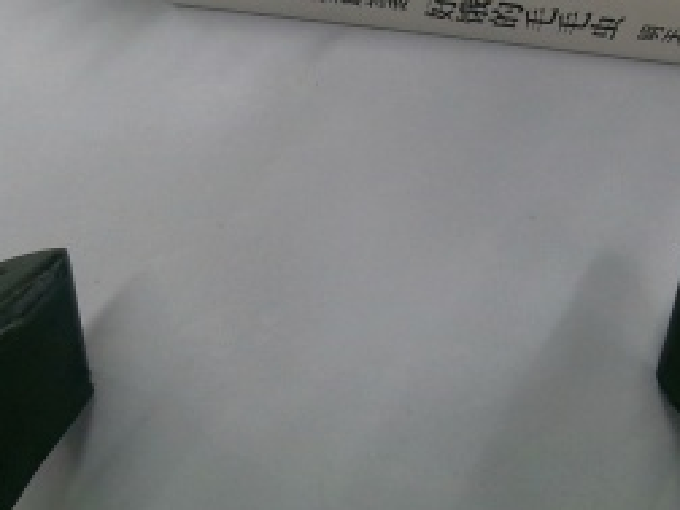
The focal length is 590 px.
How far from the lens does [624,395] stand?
0.094 m

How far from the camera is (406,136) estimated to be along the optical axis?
0.115 m

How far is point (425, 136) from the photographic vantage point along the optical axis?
11.5 cm

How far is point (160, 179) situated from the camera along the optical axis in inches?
4.31

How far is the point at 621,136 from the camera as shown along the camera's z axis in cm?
11.6

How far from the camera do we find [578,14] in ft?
0.381

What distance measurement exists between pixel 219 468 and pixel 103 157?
0.203 ft

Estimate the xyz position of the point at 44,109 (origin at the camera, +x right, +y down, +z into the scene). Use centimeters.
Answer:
(-5.8, -2.9, 11.6)

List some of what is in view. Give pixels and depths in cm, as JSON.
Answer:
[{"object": "book", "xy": [516, 4], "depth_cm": 11.6}]

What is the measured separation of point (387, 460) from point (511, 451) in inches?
0.76

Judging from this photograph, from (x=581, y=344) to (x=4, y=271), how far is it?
3.43 inches

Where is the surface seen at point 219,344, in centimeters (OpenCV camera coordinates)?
(-2.0, 1.5, 9.6)

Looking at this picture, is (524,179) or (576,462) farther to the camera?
(524,179)

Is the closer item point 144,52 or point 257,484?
point 257,484

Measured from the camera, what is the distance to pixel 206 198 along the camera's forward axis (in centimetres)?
10.8

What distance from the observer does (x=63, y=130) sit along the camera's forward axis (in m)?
0.114
